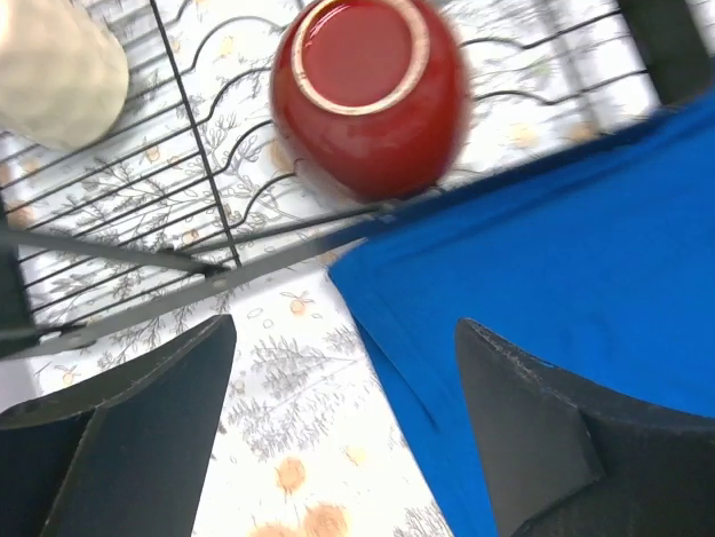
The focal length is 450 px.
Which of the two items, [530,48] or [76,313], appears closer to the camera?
[530,48]

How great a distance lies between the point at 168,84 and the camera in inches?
11.80

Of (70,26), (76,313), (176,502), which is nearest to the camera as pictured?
(176,502)

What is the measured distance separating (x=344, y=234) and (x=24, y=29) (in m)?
0.19

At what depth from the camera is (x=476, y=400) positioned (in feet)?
0.41

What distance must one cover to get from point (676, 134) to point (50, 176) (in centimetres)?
40.6

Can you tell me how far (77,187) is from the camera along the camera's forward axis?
0.31m

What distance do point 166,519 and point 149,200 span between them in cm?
25.8

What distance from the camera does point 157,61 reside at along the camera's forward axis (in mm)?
300

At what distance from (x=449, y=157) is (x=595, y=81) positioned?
117mm

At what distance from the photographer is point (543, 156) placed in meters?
0.26

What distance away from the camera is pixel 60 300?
12.22 inches

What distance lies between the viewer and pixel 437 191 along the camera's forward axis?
0.27 meters

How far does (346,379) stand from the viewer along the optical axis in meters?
0.28

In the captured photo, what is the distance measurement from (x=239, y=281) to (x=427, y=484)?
0.562 ft

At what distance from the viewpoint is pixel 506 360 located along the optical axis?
4.08 inches

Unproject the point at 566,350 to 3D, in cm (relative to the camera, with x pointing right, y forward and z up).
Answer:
(12.1, 26.1, -4.8)

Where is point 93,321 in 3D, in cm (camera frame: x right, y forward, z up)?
(-18.6, 30.9, -3.7)

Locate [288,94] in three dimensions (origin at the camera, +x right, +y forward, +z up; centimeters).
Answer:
(-3.3, 21.4, 8.3)

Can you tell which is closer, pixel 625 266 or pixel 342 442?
pixel 625 266

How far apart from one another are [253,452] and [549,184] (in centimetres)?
24.8

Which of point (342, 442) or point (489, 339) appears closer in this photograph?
point (489, 339)

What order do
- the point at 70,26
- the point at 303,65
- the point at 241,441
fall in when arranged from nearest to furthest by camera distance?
the point at 303,65 → the point at 70,26 → the point at 241,441
